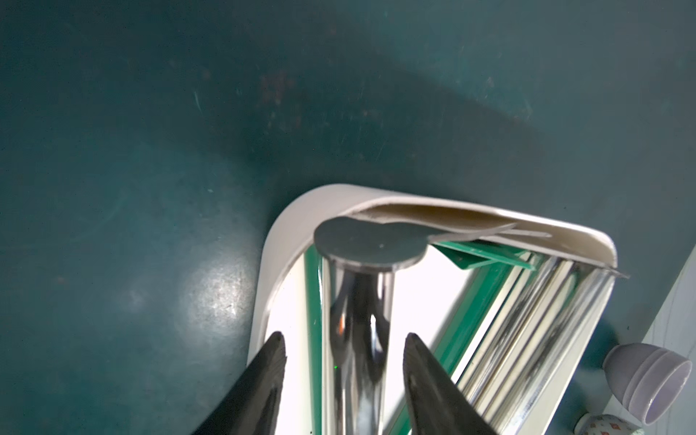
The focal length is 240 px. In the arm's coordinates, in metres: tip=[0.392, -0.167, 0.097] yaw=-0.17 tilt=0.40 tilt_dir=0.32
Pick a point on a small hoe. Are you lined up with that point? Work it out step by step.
Small hoe: pixel (358, 294)
Going straight down, the gripper lands at: (344, 349)
Error right in the picture ≈ 0.002 m
Error up in the picture ≈ 0.028 m
Picture right, in the arm's axes = (cos(yaw), sin(yaw)) = (cos(-0.17), sin(-0.17)) = (0.986, -0.169)
Picture up, in the arm's axes = (-sin(yaw), cos(yaw)) = (0.169, 0.986)
Move = error right · picture right + error up · picture up = 0.002 · (0.986, -0.169) + 0.028 · (0.169, 0.986) = (0.007, 0.027) m
Goal = tip + move = (0.392, -0.167) + (0.007, 0.027) = (0.399, -0.140) m
Distance to move = √(0.007² + 0.027²) = 0.028 m
Lined up (within 0.02 m)? 0.028 ≥ 0.02, so no
